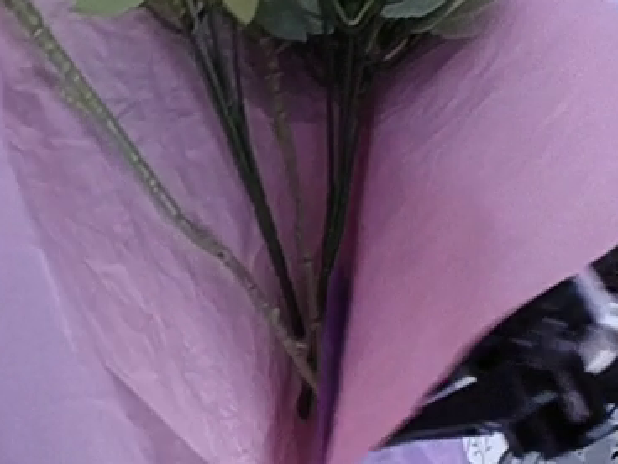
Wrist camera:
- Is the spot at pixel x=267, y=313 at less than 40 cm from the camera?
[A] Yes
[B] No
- A
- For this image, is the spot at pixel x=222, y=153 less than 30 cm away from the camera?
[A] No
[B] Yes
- B
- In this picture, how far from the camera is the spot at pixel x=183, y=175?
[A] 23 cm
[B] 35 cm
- A
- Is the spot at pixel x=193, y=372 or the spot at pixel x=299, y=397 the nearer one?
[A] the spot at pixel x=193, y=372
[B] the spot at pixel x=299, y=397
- A
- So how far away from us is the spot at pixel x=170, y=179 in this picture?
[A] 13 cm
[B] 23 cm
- B
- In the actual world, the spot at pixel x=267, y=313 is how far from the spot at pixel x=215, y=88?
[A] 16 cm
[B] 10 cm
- B
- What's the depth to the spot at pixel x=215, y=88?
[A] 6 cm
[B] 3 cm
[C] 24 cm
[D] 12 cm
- C
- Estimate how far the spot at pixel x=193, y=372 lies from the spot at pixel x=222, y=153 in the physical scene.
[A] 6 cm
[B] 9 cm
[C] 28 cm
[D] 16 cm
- B
